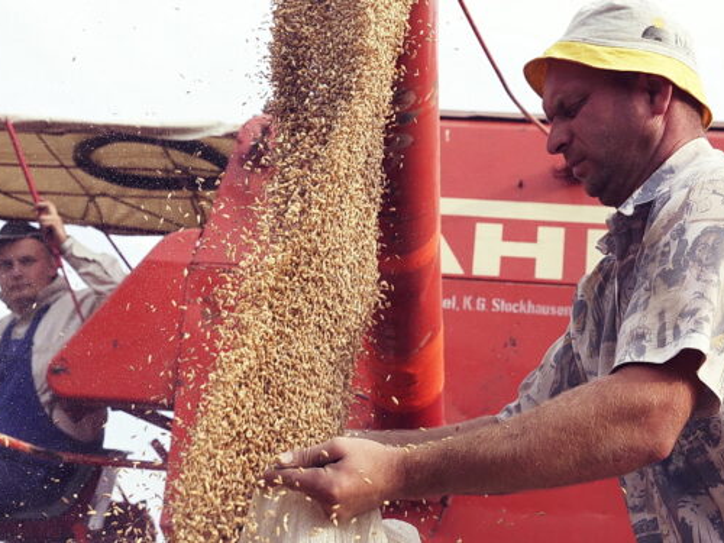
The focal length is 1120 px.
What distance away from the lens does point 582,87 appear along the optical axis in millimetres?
1921

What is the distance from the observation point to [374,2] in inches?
86.9

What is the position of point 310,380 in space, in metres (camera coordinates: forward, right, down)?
(2.04, -0.09, 0.20)

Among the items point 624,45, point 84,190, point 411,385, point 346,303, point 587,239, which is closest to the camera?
point 624,45

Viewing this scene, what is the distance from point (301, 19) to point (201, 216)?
117 inches

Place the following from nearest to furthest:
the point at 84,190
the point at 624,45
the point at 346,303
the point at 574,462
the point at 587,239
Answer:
1. the point at 574,462
2. the point at 624,45
3. the point at 346,303
4. the point at 587,239
5. the point at 84,190

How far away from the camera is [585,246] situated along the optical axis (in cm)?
381

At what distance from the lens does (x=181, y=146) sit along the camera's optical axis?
15.2ft

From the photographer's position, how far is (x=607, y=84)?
190 cm

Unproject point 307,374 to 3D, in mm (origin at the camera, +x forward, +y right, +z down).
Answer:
(2028, -98, 186)

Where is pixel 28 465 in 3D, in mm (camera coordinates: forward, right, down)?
(4074, -1218, 708)

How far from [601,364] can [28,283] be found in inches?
132

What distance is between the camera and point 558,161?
3.95 metres

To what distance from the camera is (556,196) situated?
12.7 ft

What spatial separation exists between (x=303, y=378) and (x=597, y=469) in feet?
2.07

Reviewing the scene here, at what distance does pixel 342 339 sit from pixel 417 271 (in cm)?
45

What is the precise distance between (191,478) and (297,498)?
0.18 m

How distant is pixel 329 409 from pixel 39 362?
8.35 ft

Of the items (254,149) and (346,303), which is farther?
(254,149)

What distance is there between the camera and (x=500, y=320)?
147 inches

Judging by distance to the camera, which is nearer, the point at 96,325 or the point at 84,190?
the point at 96,325

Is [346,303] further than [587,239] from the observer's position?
No

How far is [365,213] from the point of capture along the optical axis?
2.31m
